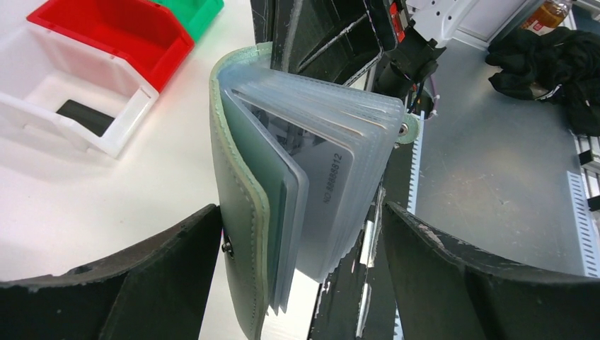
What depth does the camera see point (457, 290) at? Maybe 0.08 m.
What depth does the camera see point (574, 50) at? Maybe 0.69 m.
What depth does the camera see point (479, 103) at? Maybe 0.67 m.
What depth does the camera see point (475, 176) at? Maybe 0.58 m.
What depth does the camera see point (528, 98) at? Maybe 0.70 m.
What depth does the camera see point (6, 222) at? Maybe 0.37 m.
